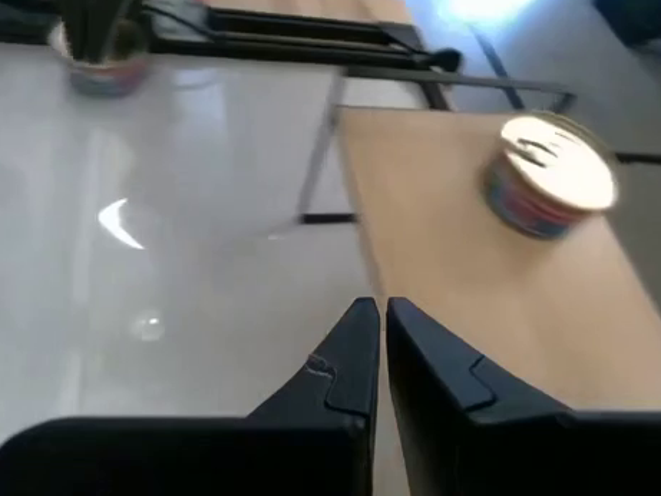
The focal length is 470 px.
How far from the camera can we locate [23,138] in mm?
450

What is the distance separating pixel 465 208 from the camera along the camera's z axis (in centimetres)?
32.2

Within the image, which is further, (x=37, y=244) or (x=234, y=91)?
(x=234, y=91)

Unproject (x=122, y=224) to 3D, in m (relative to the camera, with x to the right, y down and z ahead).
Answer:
(-0.186, -0.021, 0.424)

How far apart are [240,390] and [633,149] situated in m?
2.38

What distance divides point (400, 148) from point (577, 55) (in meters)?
2.70

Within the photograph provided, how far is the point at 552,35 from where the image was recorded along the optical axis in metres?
2.55

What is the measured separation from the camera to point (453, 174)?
337 mm

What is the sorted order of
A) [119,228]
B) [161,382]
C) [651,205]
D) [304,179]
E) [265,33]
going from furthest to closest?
[651,205]
[265,33]
[304,179]
[119,228]
[161,382]

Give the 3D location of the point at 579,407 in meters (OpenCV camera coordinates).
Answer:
(0.143, 0.092, 0.258)

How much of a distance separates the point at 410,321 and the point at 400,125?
0.942 ft

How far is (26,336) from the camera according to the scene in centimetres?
35.8

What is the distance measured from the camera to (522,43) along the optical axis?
2413 millimetres

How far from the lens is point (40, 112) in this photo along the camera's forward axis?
471mm

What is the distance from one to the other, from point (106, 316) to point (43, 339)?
1.78 inches

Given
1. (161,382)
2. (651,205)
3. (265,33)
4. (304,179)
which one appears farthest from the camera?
(651,205)

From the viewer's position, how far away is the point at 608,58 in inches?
100.08

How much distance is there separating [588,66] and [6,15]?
271.6cm

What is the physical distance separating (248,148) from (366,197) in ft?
0.77

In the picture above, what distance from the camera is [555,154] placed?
0.30 m

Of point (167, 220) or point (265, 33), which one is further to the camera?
point (265, 33)

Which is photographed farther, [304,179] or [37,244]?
[304,179]

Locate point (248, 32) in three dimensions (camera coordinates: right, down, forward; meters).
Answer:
(-0.103, -0.274, 0.590)
